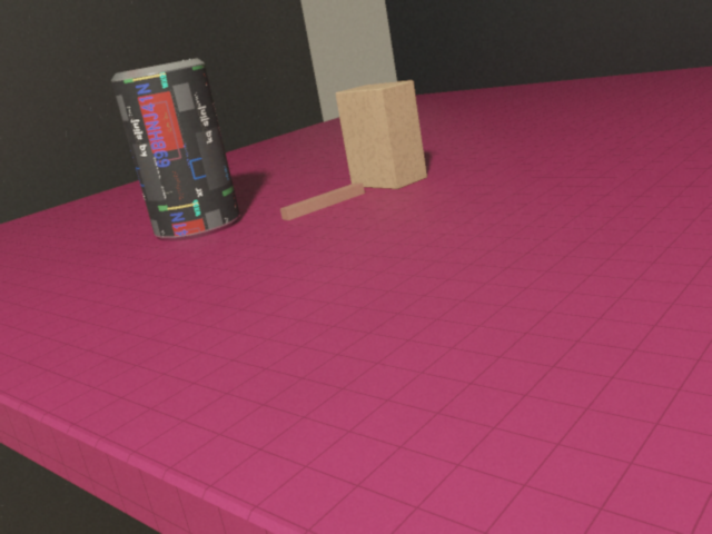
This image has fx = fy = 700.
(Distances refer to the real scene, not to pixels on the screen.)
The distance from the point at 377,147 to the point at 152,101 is 17.0 cm.
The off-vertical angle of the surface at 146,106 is 0°.
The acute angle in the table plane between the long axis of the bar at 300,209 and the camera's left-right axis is 39°.
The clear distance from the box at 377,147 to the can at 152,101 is 9.8 cm.
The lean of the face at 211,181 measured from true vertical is 0°.
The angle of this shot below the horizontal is 19°.
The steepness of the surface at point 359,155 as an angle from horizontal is 90°.
